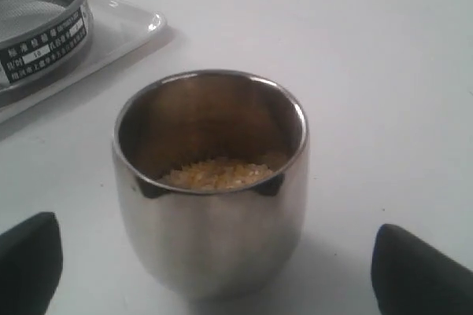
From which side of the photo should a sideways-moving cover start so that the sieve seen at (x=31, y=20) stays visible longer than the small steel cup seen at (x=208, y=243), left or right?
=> right
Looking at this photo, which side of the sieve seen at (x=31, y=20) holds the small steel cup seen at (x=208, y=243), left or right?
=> right
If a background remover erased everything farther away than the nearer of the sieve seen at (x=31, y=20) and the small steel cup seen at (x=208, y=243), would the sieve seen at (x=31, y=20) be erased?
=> yes
